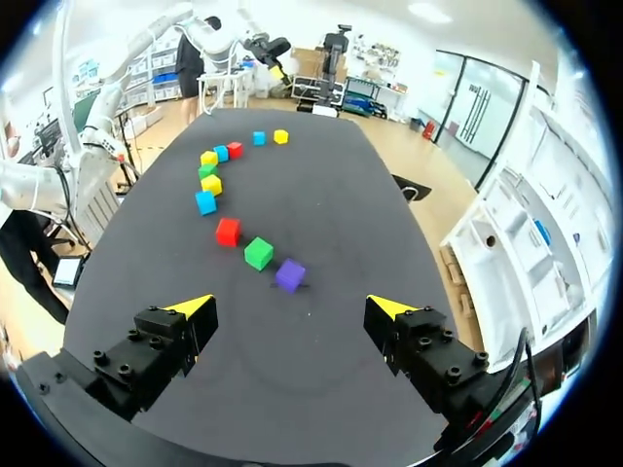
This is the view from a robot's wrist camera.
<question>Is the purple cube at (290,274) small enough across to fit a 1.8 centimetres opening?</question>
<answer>No</answer>
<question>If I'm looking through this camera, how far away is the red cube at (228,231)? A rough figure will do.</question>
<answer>~30 centimetres</answer>
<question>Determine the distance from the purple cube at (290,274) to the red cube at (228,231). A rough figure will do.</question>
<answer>~12 centimetres</answer>
